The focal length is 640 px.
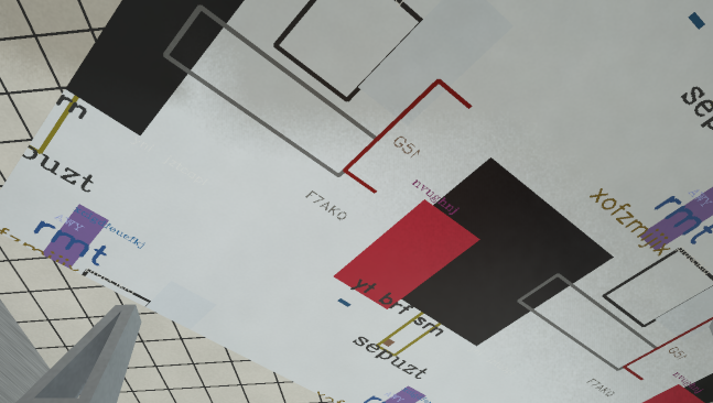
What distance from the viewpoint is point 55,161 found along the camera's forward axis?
0.157 meters

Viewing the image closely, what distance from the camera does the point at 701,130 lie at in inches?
5.59

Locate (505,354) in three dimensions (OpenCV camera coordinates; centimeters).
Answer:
(4.6, 4.7, 19.5)

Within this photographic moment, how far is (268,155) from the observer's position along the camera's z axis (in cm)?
15.3

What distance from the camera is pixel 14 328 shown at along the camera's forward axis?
19.9 centimetres

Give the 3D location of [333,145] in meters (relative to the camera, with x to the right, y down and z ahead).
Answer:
(-0.005, -0.013, 0.150)

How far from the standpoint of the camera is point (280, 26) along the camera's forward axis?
0.434 feet

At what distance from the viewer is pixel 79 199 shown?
0.164 m

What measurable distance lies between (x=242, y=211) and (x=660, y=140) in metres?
0.102

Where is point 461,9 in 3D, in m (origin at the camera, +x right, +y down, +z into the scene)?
(0.021, -0.039, 0.128)

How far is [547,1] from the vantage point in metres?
0.126

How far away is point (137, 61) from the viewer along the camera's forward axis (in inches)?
5.47

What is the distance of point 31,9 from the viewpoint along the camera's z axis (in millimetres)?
133

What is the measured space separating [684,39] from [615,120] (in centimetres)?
2.2
